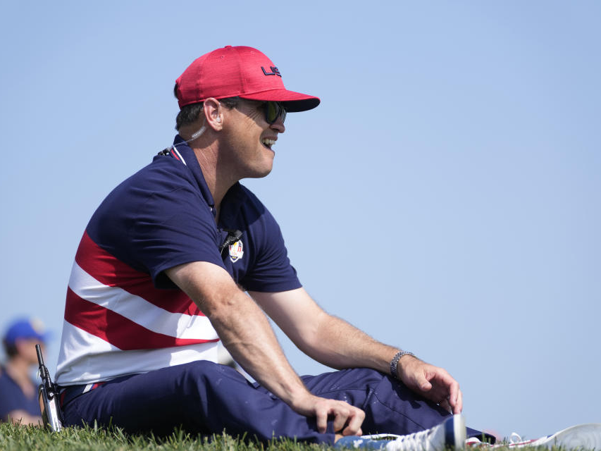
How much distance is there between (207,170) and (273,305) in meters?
1.21

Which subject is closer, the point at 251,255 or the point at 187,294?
the point at 187,294

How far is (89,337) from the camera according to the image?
7153mm

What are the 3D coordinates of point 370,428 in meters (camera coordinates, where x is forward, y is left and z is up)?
(7.44, -0.35, -1.00)

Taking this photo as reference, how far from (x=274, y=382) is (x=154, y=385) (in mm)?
581

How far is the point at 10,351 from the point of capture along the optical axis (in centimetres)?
1349

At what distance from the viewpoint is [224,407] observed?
620cm

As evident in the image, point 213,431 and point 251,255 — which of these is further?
point 251,255

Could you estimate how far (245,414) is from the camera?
6.16m

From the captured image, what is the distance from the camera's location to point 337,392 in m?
7.67

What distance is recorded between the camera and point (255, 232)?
27.3 ft

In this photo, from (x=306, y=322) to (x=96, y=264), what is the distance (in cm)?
186

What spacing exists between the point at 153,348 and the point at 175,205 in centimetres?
72

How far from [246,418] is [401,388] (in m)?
1.61

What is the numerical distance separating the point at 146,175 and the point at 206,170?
76cm

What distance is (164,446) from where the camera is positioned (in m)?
5.95

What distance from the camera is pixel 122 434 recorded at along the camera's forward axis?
642 cm

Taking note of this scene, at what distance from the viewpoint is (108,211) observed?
23.8 feet

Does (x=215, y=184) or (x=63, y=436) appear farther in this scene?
(x=215, y=184)

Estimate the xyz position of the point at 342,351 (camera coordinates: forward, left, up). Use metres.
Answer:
(8.36, -0.23, -0.70)

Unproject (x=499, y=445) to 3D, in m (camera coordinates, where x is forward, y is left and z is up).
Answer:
(6.30, -0.83, -0.92)
